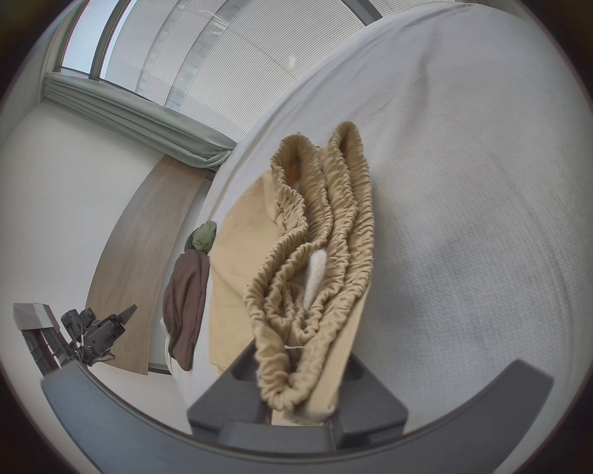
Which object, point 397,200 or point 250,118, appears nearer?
point 397,200

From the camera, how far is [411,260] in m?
0.076

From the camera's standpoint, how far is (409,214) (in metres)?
0.084

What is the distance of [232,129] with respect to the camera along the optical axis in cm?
107.4

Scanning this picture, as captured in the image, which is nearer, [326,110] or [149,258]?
[326,110]

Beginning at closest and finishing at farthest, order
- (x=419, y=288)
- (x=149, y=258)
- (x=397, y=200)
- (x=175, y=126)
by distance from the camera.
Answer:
(x=419, y=288) → (x=397, y=200) → (x=149, y=258) → (x=175, y=126)

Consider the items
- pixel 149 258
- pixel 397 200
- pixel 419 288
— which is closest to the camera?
pixel 419 288

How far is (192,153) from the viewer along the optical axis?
3.289ft

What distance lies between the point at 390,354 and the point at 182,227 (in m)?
1.217

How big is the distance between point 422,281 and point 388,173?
78 millimetres

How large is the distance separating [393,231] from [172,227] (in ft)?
3.756

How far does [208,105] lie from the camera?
0.886 meters

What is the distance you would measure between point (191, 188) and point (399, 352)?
4.482 ft

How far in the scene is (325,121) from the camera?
0.659 ft

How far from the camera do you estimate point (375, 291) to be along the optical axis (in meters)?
0.086

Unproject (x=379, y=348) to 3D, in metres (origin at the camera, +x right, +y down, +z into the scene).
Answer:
(0.046, 0.061, 0.071)

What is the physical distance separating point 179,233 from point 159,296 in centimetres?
42.8

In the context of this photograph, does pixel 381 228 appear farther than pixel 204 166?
No

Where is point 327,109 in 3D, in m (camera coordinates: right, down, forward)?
(0.050, -0.206, 0.213)

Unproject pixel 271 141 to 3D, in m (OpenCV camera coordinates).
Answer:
(-0.062, -0.239, 0.363)

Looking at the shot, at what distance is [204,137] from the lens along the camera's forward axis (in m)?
0.971

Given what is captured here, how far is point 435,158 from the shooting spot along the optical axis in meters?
0.077
